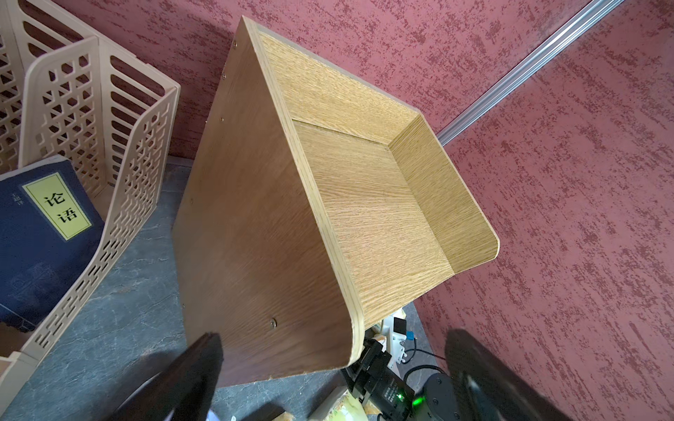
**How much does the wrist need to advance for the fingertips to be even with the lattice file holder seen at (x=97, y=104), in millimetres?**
261 mm or so.

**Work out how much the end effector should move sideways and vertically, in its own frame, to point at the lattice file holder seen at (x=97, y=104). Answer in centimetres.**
It's 30.1 cm left and 6.4 cm up.

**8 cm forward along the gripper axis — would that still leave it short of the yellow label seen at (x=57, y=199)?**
Yep.

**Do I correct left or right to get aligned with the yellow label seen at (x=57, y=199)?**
Confirmed: left.

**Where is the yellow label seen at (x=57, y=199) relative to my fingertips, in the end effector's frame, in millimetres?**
Go 327 mm left, 28 mm down and 191 mm forward.

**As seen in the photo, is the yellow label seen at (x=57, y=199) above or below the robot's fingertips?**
The yellow label seen at (x=57, y=199) appears above the robot's fingertips in the photo.

